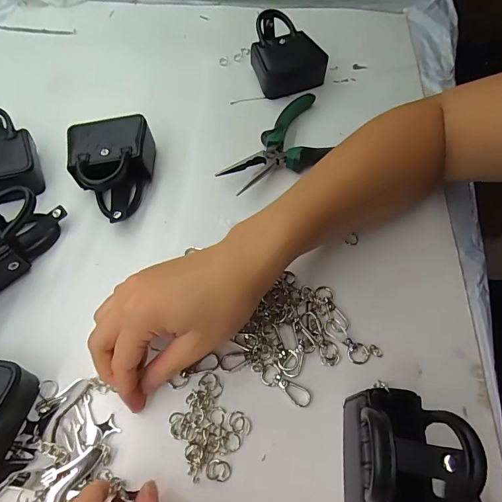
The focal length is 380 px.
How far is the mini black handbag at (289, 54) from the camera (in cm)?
45.1
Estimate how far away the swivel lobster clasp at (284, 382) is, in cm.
27.8
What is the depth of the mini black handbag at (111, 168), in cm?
36.3
